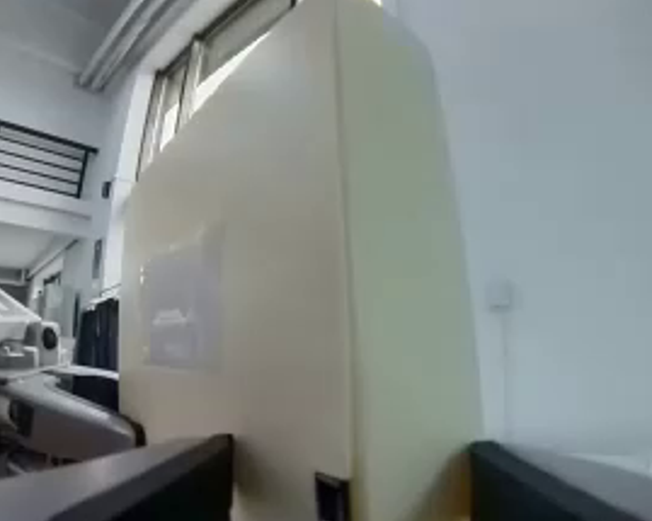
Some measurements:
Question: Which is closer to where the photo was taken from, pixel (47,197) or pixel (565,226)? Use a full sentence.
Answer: Between pixel (47,197) and pixel (565,226), the lens is nearest to pixel (565,226).

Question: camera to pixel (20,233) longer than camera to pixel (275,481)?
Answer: yep

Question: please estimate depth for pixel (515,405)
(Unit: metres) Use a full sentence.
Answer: As far as I can tell, pixel (515,405) is 1.06 m from the camera.

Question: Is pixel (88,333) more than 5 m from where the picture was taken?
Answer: nope

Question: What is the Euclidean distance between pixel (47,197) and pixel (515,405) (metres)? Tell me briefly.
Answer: Pixel (47,197) and pixel (515,405) sit about 5.34 m from each other.

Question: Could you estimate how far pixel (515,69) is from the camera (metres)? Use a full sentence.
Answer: From the viewpoint of this photo, pixel (515,69) is 1.22 m away.

